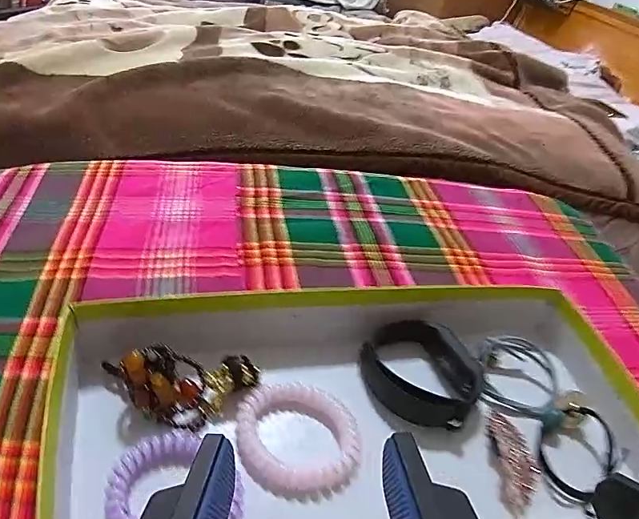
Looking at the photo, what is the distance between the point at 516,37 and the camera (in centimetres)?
175.3

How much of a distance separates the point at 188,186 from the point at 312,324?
18.4 centimetres

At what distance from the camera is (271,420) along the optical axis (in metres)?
0.21

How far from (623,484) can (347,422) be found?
11.9cm

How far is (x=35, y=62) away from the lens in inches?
27.13

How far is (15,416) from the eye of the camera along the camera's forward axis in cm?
18.4

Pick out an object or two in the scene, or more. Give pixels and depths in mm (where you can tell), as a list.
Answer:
- black band [419,380]
- brown bedcover [239,104]: 720 mm
- purple coil tie [134,472]
- grey cord tie [519,372]
- amber bead bracelet [158,384]
- pink coil tie [299,428]

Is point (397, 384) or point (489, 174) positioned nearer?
point (397, 384)

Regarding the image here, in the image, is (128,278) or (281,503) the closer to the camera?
(281,503)

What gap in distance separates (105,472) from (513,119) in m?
0.95

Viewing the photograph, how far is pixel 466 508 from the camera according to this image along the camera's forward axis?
8.4cm

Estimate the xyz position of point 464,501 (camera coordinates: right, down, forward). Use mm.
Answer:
(29, 47, 86)

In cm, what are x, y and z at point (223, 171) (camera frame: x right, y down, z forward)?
(-7.8, -7.3, 39.7)

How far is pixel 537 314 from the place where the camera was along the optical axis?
284mm

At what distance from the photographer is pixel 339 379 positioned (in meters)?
0.24

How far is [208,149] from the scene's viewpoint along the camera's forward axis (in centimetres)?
66.7

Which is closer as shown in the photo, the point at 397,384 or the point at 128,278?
the point at 397,384

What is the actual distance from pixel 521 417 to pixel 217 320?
164 millimetres
